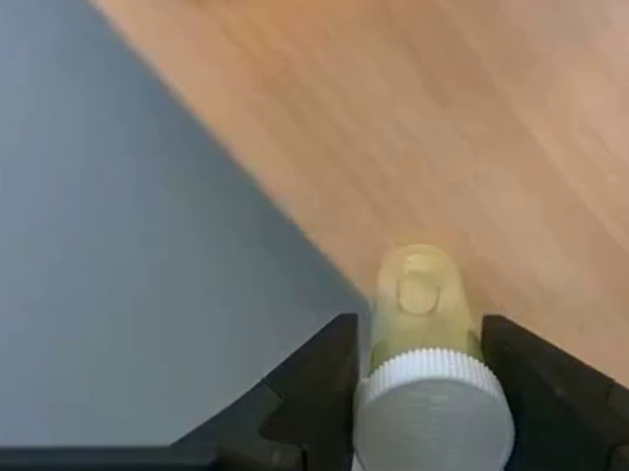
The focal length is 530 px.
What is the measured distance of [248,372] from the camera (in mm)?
203

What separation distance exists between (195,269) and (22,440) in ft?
0.334

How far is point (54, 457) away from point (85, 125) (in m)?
0.192

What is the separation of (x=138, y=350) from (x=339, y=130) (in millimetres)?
121

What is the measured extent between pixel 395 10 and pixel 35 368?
18.9 centimetres

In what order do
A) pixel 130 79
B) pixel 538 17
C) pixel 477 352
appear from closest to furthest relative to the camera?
1. pixel 477 352
2. pixel 538 17
3. pixel 130 79

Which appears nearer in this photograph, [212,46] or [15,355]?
[212,46]

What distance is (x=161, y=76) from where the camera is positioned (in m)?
0.159

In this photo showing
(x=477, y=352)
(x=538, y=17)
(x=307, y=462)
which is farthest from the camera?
(x=538, y=17)

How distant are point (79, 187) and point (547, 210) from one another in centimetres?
16.9

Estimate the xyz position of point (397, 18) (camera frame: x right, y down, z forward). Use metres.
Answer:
(0.023, -0.060, 0.147)

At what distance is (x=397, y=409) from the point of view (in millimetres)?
77

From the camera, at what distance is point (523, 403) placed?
79mm

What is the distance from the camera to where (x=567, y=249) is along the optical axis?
0.473ft

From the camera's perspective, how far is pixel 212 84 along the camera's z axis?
156mm

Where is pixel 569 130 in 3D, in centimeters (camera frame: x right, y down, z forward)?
(7.2, -3.0, 14.2)

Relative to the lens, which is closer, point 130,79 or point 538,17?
point 538,17

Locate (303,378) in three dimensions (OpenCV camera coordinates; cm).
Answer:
(-0.1, 2.0, 7.6)

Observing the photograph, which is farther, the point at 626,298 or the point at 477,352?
the point at 626,298

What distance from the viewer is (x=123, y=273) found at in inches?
8.30

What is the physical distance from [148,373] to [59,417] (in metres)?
0.042

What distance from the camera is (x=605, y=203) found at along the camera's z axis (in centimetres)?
14.3

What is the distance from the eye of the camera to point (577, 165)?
14.3 cm
